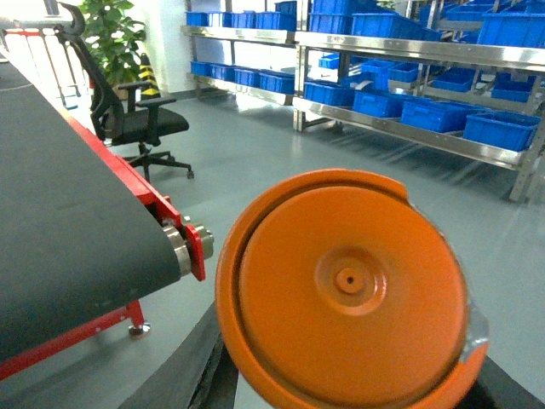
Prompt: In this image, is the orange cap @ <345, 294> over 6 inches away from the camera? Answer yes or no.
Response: No

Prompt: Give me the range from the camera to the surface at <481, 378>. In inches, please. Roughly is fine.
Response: 3 inches

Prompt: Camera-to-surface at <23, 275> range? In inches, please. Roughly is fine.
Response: 17 inches

